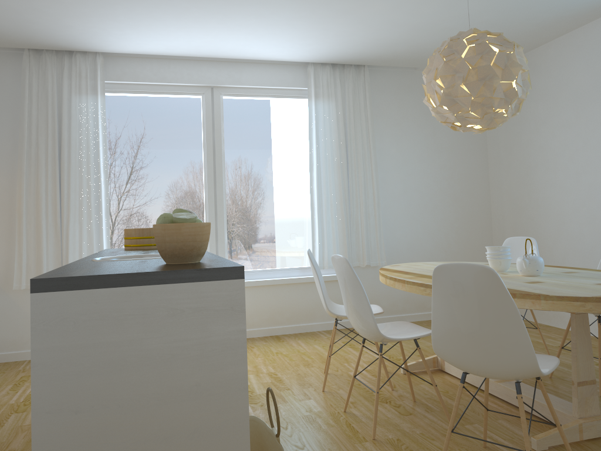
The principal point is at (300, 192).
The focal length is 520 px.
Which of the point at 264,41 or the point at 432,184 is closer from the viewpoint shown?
the point at 264,41

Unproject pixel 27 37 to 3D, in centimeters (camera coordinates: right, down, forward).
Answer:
(-226, -128, 431)

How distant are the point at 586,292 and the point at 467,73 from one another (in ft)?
4.40

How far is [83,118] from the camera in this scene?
4.65 metres

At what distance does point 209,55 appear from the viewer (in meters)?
4.93

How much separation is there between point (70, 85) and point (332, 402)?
11.6ft

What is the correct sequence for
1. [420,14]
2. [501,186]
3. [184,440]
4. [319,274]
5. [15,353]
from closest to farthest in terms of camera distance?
[184,440] < [319,274] < [420,14] < [15,353] < [501,186]

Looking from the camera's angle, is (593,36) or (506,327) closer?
(506,327)

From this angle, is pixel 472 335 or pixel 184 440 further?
pixel 472 335

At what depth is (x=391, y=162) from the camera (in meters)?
5.54

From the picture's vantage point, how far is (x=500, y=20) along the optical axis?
4.35 m

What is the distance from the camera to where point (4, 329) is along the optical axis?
14.6ft

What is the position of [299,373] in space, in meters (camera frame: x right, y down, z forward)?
(-0.01, 1.30, 3.75)

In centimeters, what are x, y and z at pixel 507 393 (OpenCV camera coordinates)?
(118, 114, 297)

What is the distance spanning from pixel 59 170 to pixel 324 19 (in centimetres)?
266

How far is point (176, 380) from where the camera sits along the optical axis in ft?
5.02

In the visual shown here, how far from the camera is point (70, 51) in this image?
15.5 feet

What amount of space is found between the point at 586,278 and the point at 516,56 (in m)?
1.29

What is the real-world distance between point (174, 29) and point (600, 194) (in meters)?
3.83

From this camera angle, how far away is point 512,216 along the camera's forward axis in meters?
5.50

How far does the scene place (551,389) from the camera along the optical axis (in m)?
3.18

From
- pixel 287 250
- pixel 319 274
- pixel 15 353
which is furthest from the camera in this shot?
pixel 287 250

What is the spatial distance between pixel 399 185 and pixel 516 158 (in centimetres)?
124
